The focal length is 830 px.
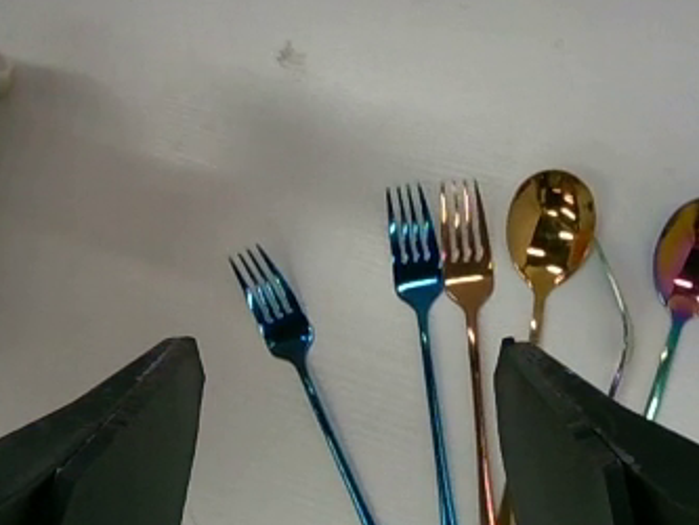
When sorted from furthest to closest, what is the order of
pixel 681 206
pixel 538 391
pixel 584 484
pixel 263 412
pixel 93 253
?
pixel 93 253 → pixel 263 412 → pixel 681 206 → pixel 538 391 → pixel 584 484

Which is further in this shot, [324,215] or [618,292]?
[324,215]

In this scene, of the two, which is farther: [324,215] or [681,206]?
[324,215]

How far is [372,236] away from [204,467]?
14.0 centimetres

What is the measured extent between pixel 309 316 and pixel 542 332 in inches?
4.42

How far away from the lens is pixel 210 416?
0.409m

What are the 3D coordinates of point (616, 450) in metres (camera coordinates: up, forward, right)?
(-0.021, 0.091, 0.029)

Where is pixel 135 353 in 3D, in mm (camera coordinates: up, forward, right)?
(-47, 424, -110)

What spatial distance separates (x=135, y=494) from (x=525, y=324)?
303 millimetres

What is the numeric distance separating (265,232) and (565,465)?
1.097 feet

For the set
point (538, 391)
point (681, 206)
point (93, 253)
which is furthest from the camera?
point (93, 253)

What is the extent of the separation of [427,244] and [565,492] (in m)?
0.306

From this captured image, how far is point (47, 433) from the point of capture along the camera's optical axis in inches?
3.86

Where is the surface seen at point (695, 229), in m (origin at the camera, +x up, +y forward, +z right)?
(0.014, 0.362, 0.152)

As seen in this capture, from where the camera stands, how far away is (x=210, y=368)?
1.360 ft

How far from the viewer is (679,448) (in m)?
0.092

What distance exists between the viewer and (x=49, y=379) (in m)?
0.431

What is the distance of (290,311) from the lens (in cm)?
41.0

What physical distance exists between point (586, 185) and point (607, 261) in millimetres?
37

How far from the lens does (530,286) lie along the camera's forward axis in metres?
0.391

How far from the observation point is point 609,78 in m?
0.406

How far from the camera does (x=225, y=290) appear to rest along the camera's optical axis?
42.2 cm

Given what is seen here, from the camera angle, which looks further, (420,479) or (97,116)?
(97,116)
